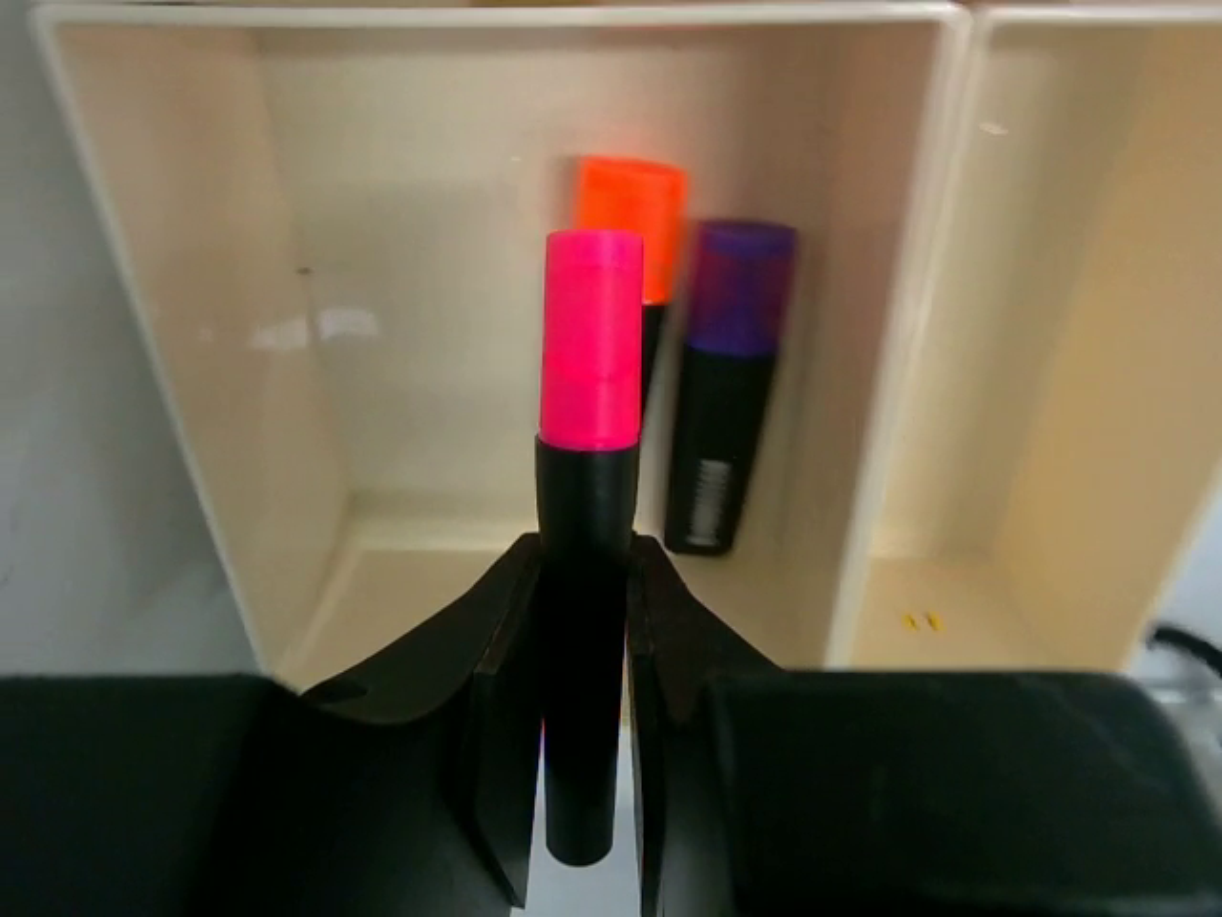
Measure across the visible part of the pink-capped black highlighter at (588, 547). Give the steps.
True size: about 1.4 cm
Edges: (544, 545), (629, 549)
Size in pixels = sqrt((629 - 544)^2 + (549 - 545)^2) = 85 px
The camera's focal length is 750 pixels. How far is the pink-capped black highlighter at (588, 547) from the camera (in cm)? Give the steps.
Depth = focal length * true size / size in pixels = 750 * 1.4 / 85 = 12.4 cm
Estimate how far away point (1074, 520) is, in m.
0.20
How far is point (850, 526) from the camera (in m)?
0.17
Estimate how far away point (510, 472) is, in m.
0.24
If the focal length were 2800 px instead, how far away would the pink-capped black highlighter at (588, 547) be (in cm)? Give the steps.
Depth = focal length * true size / size in pixels = 2800 * 1.4 / 85 = 46.1 cm
